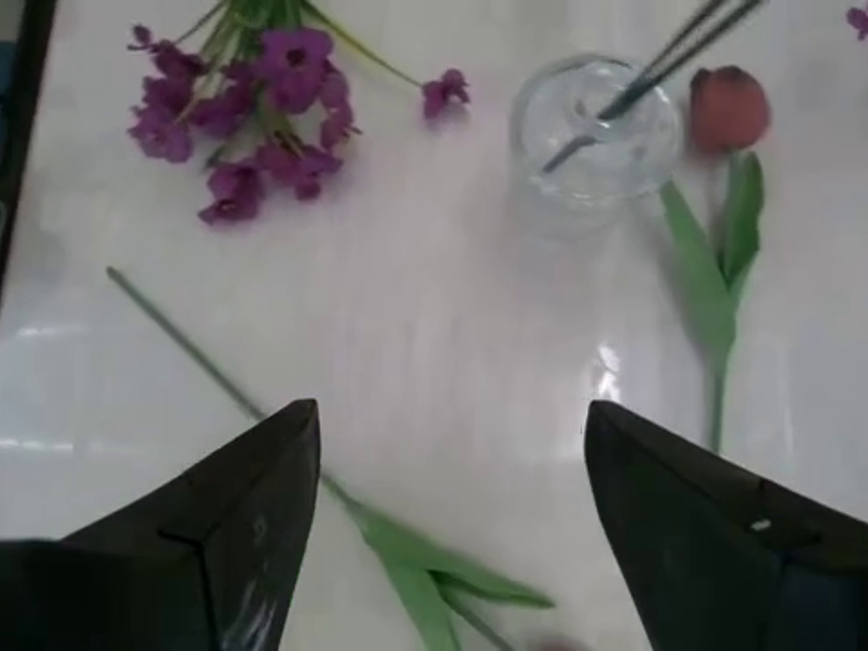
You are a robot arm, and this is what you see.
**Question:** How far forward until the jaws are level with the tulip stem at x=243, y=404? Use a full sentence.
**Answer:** The forward distance from the fingertips along the approach axis to the tulip stem at x=243, y=404 is 17.4 centimeters.

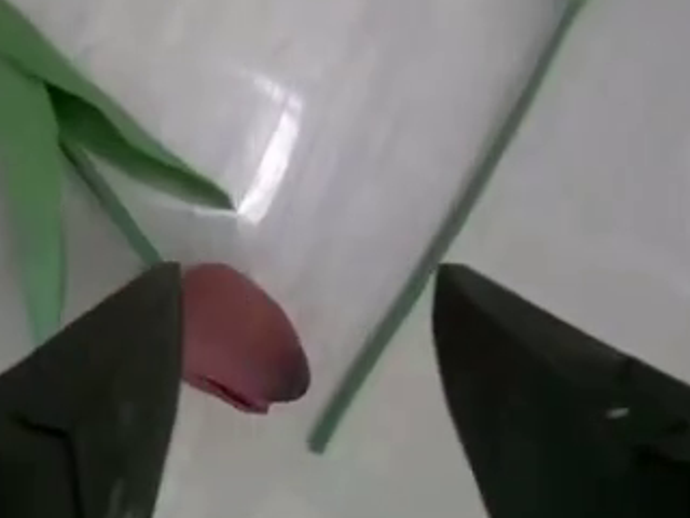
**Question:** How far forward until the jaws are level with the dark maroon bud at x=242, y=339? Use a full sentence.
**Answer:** The forward distance from the fingertips along the approach axis to the dark maroon bud at x=242, y=339 is 6.0 centimeters.

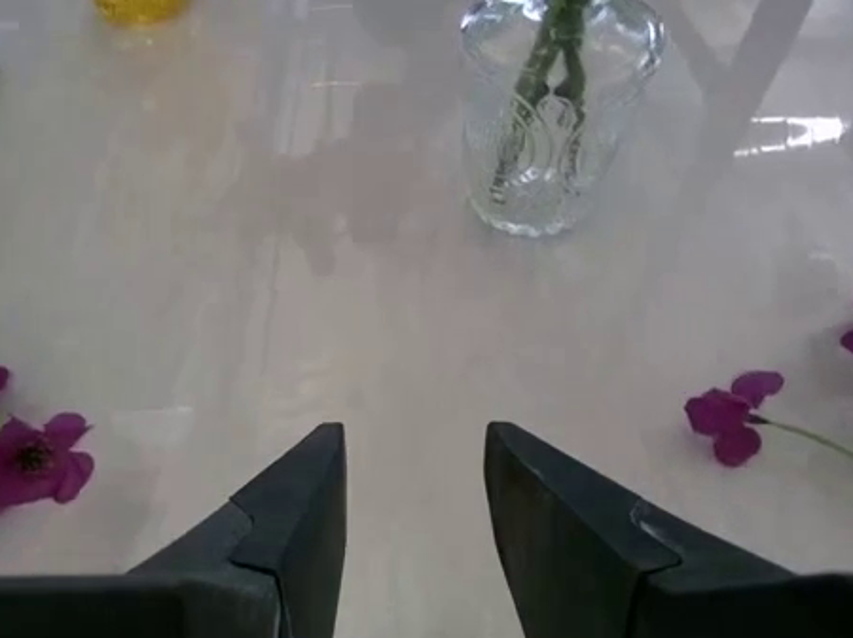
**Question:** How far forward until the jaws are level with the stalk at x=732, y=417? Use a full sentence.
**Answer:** The forward distance from the fingertips along the approach axis to the stalk at x=732, y=417 is 8.2 centimeters.

